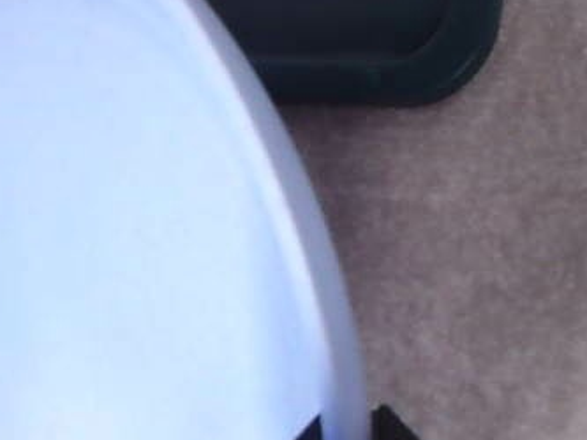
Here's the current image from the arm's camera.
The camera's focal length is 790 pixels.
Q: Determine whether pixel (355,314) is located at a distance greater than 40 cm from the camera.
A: No.
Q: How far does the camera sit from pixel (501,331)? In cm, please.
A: 19.6
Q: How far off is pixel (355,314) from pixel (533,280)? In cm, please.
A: 4.8
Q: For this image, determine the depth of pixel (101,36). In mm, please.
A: 145
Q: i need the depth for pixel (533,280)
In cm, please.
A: 19.4
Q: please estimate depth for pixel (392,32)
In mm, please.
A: 210
